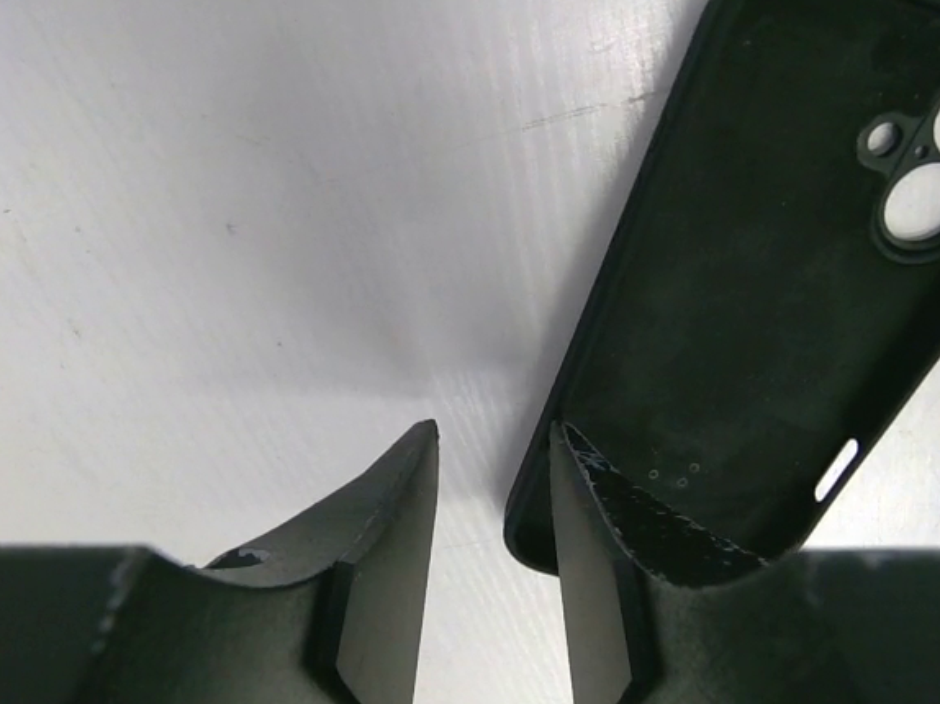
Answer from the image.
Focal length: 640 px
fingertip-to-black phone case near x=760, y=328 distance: 3 inches
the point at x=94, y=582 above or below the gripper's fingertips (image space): below
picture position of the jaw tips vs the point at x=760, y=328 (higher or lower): lower
